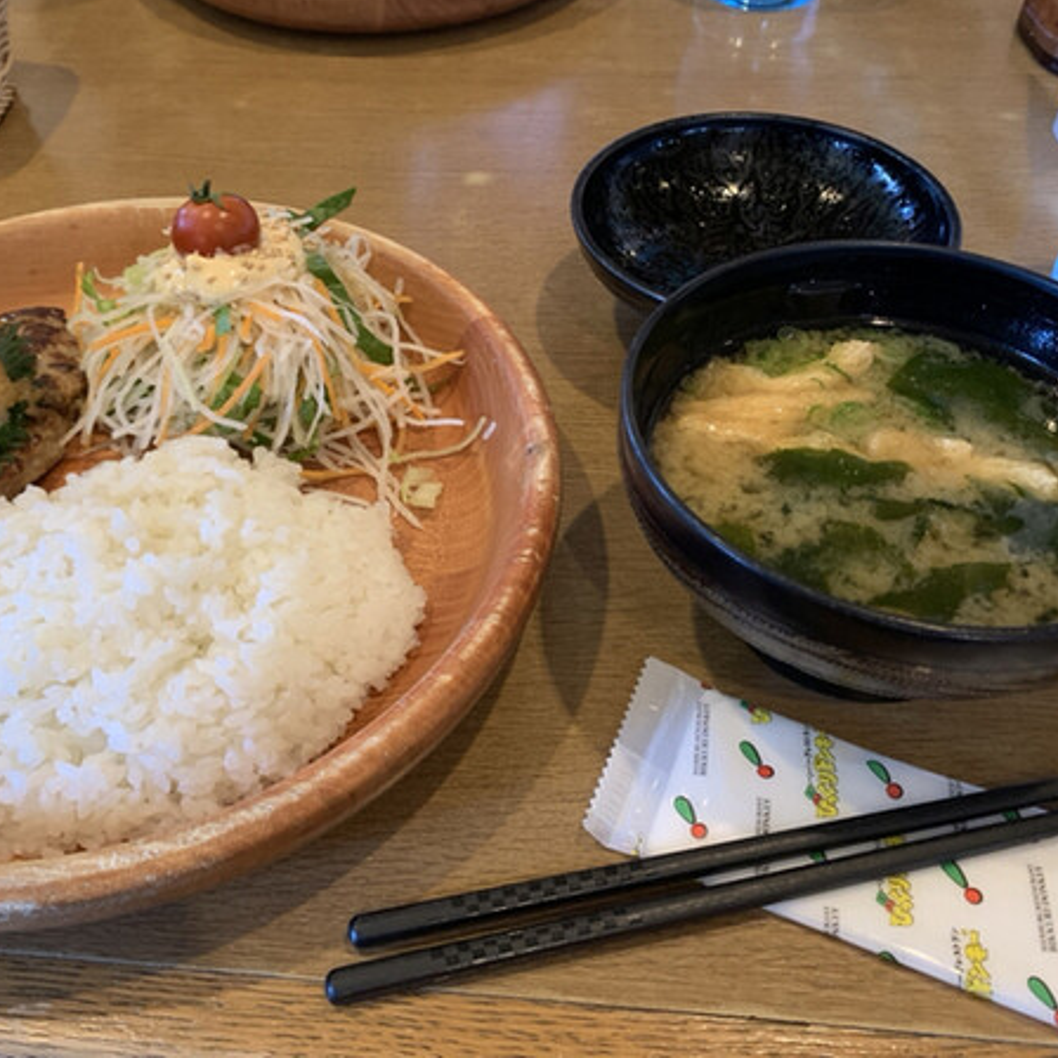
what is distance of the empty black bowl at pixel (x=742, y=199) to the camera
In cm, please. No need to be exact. 49
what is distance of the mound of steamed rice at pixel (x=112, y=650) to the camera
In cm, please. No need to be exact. 36
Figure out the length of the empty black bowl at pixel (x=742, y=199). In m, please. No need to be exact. 0.13
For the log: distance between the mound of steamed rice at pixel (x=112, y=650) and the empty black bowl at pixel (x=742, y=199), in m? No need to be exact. 0.27
